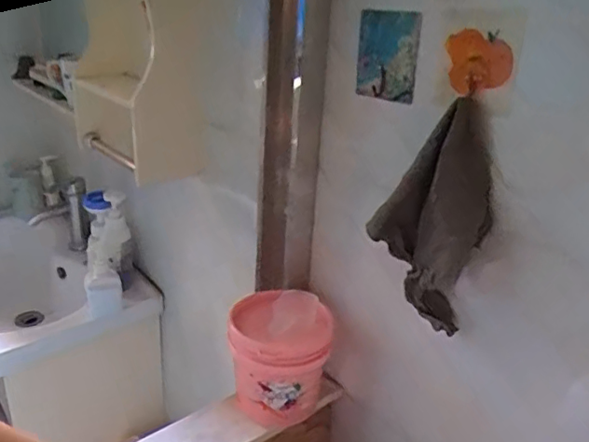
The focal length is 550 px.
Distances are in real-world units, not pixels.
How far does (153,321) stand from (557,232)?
32.42 inches

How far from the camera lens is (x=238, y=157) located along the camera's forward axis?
968 millimetres

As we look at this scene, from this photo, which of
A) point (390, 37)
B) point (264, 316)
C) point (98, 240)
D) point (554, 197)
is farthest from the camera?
point (98, 240)

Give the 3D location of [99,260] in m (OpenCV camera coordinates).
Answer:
(-0.378, 0.077, 1.051)

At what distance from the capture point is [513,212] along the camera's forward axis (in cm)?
49.7

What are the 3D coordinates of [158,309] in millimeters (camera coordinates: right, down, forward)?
(-274, 178, 1105)

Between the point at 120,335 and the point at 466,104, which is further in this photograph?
the point at 120,335

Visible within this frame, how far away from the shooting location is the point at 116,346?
1.04m

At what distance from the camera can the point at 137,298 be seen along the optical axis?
1.09m

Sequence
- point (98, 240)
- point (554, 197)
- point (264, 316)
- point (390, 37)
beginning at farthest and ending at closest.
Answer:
point (98, 240)
point (264, 316)
point (390, 37)
point (554, 197)

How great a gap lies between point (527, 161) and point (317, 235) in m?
0.30

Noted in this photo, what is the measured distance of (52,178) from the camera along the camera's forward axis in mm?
1404

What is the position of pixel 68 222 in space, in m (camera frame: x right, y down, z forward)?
(-0.498, 0.003, 1.192)

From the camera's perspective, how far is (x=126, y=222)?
1.04 metres

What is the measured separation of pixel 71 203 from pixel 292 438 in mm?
710

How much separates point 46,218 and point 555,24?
102.9 cm

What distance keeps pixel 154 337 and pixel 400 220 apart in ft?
2.28

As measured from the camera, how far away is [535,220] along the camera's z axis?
490mm

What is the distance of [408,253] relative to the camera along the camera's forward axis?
569mm

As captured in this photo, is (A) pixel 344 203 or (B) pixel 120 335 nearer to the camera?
(A) pixel 344 203

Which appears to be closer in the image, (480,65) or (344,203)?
(480,65)

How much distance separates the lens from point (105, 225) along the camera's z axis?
1058 mm

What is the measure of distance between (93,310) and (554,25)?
88.6 centimetres
